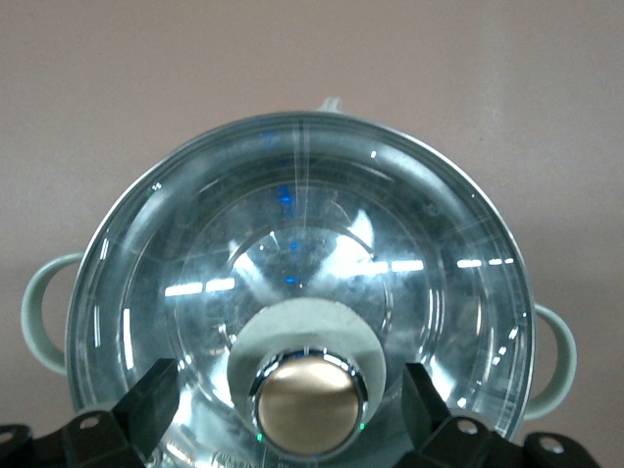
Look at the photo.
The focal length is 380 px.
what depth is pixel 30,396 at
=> 32.6 centimetres.
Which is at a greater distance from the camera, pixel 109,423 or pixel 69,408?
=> Pixel 69,408.
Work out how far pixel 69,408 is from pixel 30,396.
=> 3.4 centimetres.
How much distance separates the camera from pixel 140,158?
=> 32.0 centimetres.
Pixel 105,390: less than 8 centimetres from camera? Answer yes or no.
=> No.
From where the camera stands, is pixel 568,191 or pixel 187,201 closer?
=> Pixel 187,201.
